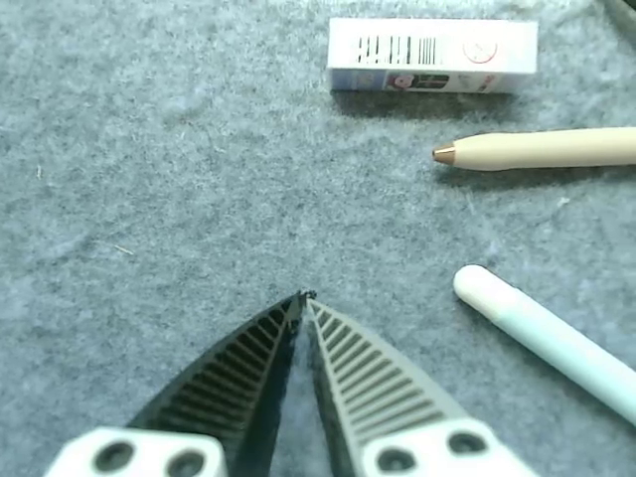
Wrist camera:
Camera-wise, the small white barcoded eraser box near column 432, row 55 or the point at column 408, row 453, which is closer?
the point at column 408, row 453
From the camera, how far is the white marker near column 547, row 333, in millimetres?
124 millimetres
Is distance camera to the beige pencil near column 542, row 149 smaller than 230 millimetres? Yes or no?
yes
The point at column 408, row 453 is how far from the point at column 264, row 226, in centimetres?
8.6 centimetres
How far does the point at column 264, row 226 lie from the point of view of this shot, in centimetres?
14.1 centimetres
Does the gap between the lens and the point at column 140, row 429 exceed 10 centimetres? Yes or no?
no
